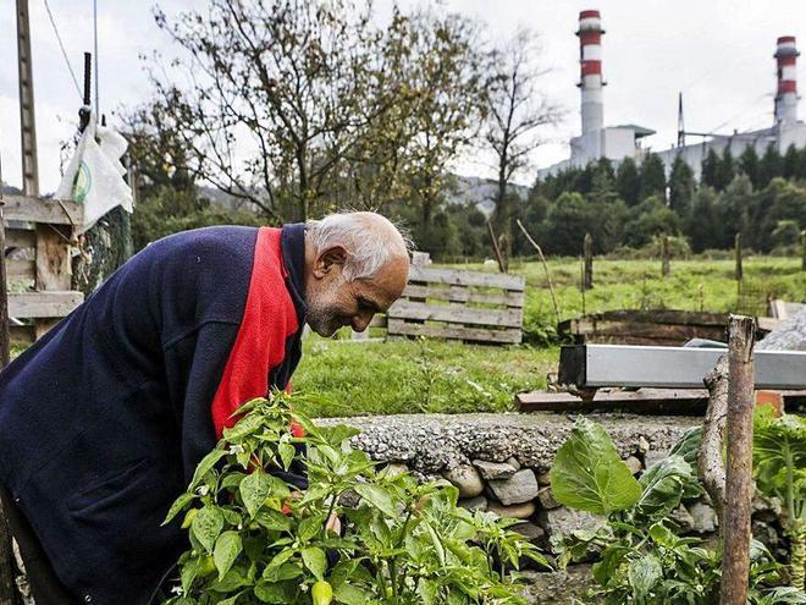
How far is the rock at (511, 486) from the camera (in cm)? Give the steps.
Opposite edges: (492, 495), (536, 478)
Actual size ≈ 20.1 cm
Size in pixels = √((536 − 492)² + (495 − 478)²) = 47 px
Focal length ≈ 840 px
Distance = focal length × actual size / size in pixels = 840 × 20.1 / 47 = 359.2 cm
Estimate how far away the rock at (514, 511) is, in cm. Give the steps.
Opposite edges: (487, 509), (535, 507)
Actual size ≈ 20.4 cm
Size in pixels = √((535 − 487)² + (509 − 507)²) = 48 px
Distance = focal length × actual size / size in pixels = 840 × 20.4 / 48 = 357.0 cm
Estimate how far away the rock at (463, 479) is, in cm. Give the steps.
Opposite edges: (455, 467), (478, 496)
Actual size ≈ 15.7 cm
Size in pixels = √((478 − 455)² + (496 − 467)²) = 37 px
Distance = focal length × actual size / size in pixels = 840 × 15.7 / 37 = 356.4 cm
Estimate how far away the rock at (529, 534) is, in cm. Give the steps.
Opposite edges: (512, 525), (546, 544)
Actual size ≈ 16.9 cm
Size in pixels = √((546 − 512)² + (544 − 525)²) = 39 px
Distance = focal length × actual size / size in pixels = 840 × 16.9 / 39 = 364.0 cm
